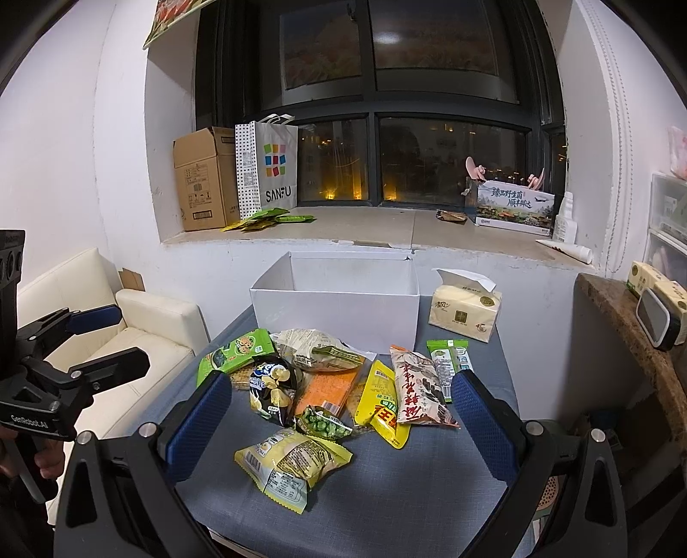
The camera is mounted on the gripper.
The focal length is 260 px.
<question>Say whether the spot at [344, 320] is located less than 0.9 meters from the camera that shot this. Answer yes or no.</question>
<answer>Yes.</answer>
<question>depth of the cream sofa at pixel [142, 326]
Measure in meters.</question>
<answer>Approximately 0.995 meters.</answer>
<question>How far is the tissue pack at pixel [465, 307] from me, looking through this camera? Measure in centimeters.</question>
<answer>Approximately 45.2 centimeters.</answer>
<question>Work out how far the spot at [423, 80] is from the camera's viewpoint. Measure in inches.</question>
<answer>Approximately 30.5 inches.</answer>
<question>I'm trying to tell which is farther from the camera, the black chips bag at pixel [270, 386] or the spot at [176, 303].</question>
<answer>The spot at [176, 303].</answer>
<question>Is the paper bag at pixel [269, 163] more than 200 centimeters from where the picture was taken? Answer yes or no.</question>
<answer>No.</answer>
